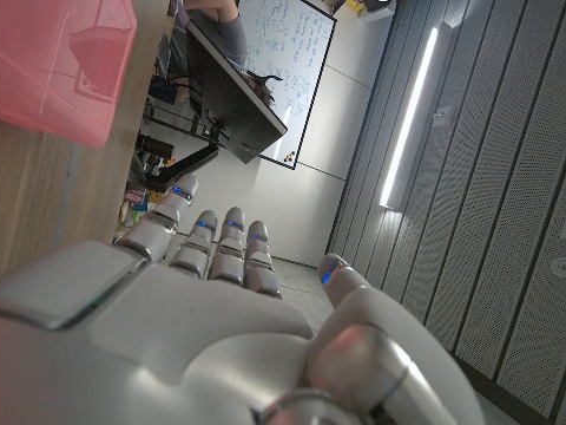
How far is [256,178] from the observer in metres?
2.39

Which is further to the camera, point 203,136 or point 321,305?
point 203,136

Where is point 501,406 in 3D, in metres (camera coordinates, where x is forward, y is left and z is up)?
(1.122, -0.940, -0.772)

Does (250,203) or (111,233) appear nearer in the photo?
(111,233)

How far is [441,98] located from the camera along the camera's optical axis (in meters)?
1.83

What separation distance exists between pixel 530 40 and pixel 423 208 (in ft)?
3.09

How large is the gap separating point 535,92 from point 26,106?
1.88 m

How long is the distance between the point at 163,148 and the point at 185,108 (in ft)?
5.07

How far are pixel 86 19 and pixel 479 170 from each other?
1.78 meters

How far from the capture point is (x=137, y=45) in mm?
422

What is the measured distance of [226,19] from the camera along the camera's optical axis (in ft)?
4.42

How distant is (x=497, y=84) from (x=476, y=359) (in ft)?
4.49

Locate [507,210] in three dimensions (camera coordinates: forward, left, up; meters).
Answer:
(1.295, -1.096, 0.007)

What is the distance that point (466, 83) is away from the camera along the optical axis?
168.4cm

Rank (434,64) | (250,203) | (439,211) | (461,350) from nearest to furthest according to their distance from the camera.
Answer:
(461,350)
(439,211)
(434,64)
(250,203)

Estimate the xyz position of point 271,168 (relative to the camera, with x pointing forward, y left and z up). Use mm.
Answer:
(2420, 107, 377)

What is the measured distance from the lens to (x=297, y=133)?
223.0cm

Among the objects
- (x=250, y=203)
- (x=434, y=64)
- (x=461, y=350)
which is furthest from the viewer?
(x=250, y=203)

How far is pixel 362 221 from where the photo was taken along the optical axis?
2.28 m

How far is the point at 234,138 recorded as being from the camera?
1038mm

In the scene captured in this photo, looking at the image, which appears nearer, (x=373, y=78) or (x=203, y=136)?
(x=203, y=136)

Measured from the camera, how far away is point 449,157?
5.450 feet

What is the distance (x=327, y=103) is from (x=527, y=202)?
172.1 cm
